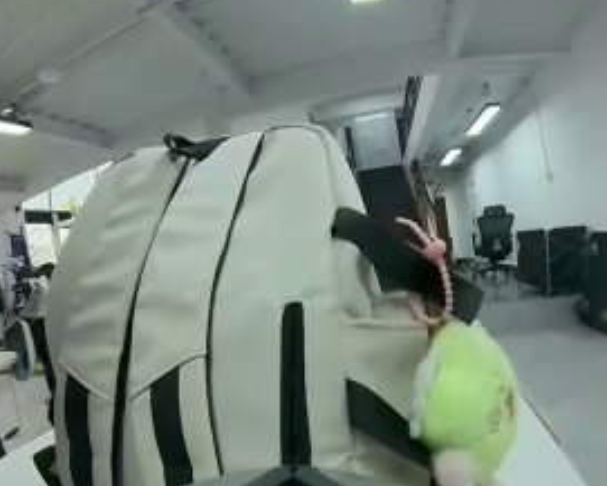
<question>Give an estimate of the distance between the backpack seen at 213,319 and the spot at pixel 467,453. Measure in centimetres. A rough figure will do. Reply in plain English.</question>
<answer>Roughly 17 cm in a straight line.</answer>
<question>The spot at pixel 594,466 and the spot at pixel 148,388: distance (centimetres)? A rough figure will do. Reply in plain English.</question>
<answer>Approximately 181 cm.</answer>
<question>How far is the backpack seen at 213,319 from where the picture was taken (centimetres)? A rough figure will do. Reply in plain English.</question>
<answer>Approximately 21 cm.</answer>
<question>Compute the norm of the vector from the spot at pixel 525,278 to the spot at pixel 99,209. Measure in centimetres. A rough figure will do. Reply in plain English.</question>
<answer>Just about 396 cm.</answer>
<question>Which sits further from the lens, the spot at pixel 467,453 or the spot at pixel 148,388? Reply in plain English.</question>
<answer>The spot at pixel 148,388 is further away.</answer>
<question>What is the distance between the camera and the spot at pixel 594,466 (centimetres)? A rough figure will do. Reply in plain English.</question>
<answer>It's roughly 98 cm from the lens.</answer>
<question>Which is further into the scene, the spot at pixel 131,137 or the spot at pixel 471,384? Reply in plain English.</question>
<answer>The spot at pixel 131,137 is the more distant one.</answer>
